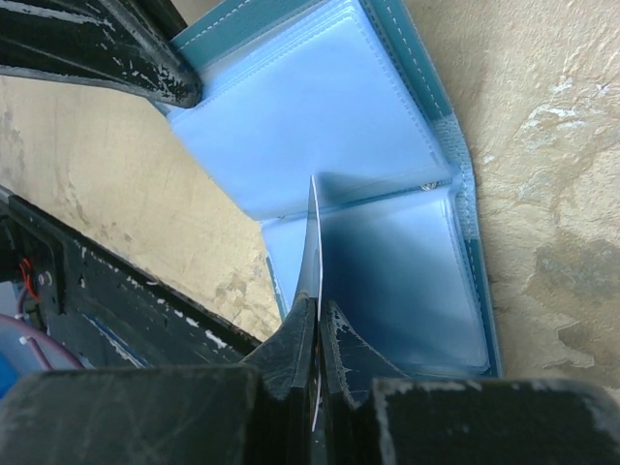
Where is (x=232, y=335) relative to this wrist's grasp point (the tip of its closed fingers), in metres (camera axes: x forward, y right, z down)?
(0.092, -0.047, 0.030)

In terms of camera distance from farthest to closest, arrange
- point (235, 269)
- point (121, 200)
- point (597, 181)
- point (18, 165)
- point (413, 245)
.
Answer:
1. point (18, 165)
2. point (121, 200)
3. point (235, 269)
4. point (413, 245)
5. point (597, 181)

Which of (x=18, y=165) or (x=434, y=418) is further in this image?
(x=18, y=165)

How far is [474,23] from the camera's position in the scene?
0.126 m

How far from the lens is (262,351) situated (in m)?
0.093

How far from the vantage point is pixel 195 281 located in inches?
10.00

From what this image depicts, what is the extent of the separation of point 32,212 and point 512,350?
1.424ft

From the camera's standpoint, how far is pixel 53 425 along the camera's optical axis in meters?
0.031

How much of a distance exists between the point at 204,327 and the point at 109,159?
0.136 meters

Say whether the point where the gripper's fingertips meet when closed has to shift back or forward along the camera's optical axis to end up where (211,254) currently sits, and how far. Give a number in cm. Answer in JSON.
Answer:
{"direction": "forward", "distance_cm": 9.0}

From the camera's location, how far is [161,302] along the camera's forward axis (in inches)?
11.02

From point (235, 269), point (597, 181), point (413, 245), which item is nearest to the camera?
point (597, 181)

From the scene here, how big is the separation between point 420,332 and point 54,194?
0.351m

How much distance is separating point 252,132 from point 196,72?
28 mm

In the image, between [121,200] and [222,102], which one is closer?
[222,102]

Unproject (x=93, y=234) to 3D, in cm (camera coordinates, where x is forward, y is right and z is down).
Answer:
(33.6, -17.1, 0.2)

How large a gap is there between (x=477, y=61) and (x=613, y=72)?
0.036 metres

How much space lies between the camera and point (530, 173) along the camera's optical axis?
124mm

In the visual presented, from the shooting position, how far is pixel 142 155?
263mm

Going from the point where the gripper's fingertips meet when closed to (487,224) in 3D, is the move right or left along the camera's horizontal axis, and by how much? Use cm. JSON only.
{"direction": "right", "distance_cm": 5.5}

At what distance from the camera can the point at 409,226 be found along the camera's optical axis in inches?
5.55

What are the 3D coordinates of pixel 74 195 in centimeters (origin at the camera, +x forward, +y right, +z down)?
(34.4, -19.0, -3.0)

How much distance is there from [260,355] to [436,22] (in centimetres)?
11.4

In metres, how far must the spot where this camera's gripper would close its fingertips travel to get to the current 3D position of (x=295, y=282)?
0.033

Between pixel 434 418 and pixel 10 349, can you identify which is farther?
pixel 10 349

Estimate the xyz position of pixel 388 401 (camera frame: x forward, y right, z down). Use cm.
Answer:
(3.2, 0.6, 1.3)

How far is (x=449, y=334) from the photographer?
5.49 inches
